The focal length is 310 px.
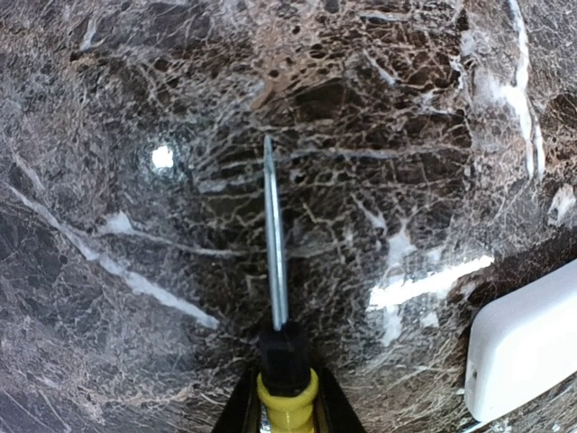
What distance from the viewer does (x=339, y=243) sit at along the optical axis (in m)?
0.081

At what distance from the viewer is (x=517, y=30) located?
2.45 inches

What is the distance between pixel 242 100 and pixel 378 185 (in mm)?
40

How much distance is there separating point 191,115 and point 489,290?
0.346 feet

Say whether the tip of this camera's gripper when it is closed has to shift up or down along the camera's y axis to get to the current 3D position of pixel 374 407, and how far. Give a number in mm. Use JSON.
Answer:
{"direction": "down", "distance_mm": 18}

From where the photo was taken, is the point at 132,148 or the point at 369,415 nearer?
the point at 132,148

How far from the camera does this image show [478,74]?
2.64 inches

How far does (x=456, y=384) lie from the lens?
0.319 ft

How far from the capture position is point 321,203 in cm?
7.8

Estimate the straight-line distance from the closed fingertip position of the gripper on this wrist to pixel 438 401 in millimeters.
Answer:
66

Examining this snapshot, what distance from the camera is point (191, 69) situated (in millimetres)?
69

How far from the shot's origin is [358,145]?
2.90 inches

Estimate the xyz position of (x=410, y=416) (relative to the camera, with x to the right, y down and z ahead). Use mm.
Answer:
(53, 82, 102)

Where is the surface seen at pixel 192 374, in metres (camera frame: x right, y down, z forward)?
(-0.031, 0.054, 0.095)

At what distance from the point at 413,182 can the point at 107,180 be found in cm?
8.3

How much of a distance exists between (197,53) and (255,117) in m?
0.022

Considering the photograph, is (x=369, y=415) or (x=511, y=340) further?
(x=369, y=415)

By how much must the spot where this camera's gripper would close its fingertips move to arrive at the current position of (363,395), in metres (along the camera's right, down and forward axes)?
(0.027, 0.010, 0.005)

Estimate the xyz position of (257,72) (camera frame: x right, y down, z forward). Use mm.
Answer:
(-6, -35, 69)

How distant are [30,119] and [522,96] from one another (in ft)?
0.493

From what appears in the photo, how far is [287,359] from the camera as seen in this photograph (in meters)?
0.073

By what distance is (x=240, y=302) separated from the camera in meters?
0.086

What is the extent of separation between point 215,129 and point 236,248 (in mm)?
31

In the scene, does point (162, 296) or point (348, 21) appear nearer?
point (348, 21)

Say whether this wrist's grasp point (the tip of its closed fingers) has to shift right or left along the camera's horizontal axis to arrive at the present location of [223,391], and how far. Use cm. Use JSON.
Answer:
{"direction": "left", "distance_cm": 2.3}
